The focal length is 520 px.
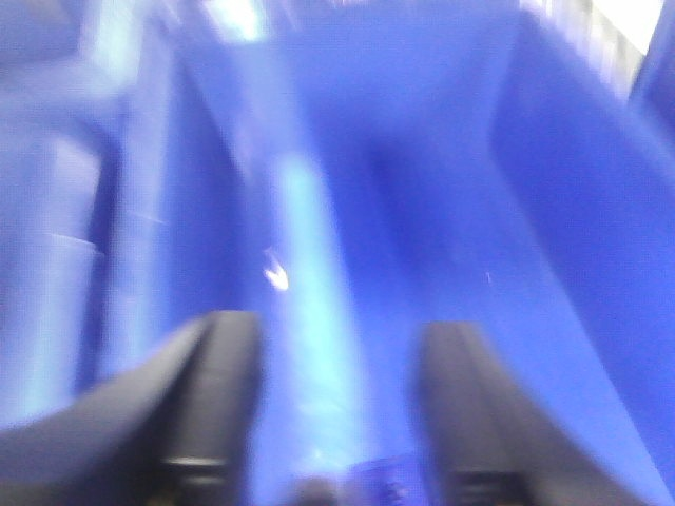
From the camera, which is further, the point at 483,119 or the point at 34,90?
the point at 483,119

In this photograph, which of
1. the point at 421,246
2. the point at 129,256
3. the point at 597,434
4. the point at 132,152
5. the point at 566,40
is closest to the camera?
the point at 129,256

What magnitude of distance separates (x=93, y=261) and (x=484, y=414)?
298 mm

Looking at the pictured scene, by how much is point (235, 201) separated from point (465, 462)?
0.502m

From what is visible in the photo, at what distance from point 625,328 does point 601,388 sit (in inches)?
2.15

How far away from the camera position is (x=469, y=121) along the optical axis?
22.45 inches

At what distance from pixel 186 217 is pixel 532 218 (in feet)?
1.091

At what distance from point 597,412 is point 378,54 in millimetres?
361

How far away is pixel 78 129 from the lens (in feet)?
1.274

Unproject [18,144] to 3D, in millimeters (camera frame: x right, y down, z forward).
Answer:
(-225, -63, 383)

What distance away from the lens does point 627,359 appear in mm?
387

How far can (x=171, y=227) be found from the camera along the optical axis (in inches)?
12.91

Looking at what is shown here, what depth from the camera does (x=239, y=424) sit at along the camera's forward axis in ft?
0.295

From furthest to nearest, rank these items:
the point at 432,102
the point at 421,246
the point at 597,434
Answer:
the point at 432,102 > the point at 421,246 > the point at 597,434

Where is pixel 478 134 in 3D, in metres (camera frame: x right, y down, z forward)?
(0.170, -0.108, 0.583)

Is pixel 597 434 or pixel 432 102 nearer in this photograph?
pixel 597 434

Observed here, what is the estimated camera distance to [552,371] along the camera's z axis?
16.46 inches

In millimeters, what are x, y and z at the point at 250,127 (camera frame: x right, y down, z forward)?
(-79, -108, 542)

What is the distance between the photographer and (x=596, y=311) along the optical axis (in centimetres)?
42.1

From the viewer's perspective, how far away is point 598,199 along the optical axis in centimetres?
40.4

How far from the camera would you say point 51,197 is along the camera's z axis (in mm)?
415

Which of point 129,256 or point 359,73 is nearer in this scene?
point 129,256

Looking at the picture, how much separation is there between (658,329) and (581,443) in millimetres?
102
